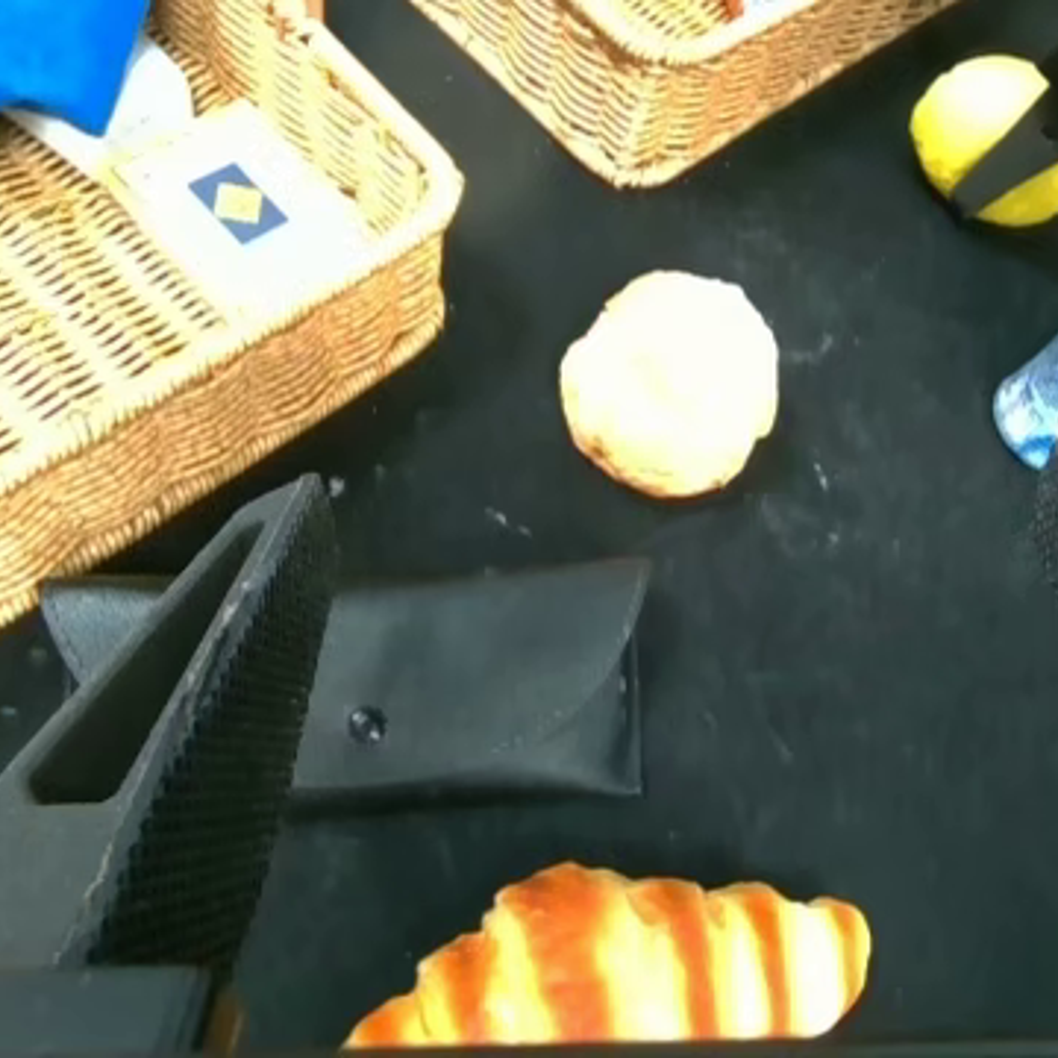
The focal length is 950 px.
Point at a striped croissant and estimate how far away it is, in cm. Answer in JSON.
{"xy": [603, 959], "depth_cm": 23.4}
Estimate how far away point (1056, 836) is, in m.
0.318
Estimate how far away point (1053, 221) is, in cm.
45.4
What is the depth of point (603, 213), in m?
0.399
